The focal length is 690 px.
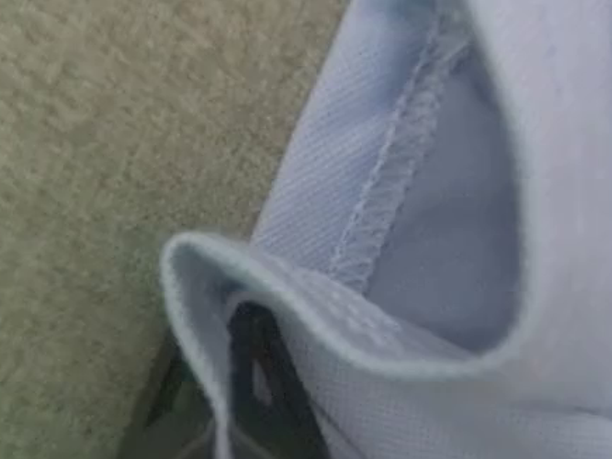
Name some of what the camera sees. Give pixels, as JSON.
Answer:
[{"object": "sleeve", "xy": [545, 195]}]

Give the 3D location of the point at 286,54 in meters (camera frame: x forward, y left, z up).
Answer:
(0.093, 0.003, 0.024)

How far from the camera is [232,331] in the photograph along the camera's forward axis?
85 millimetres

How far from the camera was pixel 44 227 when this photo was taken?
0.077 m

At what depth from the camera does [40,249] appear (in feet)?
0.253

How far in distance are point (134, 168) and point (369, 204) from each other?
0.109 feet

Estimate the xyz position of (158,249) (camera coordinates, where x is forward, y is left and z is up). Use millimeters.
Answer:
(84, 18, -3)

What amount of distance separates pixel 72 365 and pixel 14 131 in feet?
0.091

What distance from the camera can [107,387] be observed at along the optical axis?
82 millimetres

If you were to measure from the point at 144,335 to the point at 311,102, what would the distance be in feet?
0.125

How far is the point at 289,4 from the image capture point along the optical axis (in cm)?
9.3

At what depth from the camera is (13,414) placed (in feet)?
0.253

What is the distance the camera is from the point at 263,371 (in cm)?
8.5

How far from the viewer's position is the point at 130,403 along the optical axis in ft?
0.273
